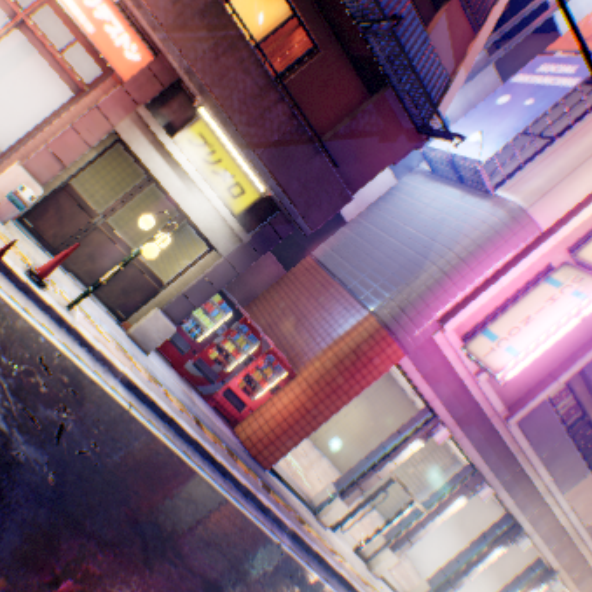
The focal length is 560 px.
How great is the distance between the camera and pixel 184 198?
10.9 m

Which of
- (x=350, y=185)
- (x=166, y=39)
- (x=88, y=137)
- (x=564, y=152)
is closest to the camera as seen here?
(x=166, y=39)

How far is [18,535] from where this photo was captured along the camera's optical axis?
5.35 m

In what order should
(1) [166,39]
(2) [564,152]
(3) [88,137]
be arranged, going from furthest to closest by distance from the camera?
(2) [564,152]
(3) [88,137]
(1) [166,39]

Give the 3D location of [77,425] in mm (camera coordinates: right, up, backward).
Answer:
(-3032, -1744, -7747)

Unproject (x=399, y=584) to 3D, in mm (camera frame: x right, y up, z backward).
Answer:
(3270, -9308, -19984)

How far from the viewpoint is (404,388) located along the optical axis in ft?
75.6

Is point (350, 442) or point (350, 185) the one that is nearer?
point (350, 185)

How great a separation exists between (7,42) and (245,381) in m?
9.65

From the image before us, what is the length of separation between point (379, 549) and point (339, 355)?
6.81 metres

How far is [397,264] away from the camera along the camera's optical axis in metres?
15.1

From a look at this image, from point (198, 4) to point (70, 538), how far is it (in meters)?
7.89

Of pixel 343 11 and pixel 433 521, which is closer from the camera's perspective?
pixel 343 11

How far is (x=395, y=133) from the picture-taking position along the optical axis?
1105 cm

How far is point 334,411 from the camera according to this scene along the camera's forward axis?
14.4m

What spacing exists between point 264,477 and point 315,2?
10.7 meters

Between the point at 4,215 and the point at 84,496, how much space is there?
538 centimetres

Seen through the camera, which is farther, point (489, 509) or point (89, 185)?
point (489, 509)

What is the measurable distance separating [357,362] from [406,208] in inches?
208

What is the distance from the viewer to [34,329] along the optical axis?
8.46m

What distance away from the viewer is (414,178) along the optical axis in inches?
694

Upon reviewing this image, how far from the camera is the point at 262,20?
11.0m

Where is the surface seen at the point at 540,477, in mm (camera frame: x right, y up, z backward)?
(7132, -5224, -17931)
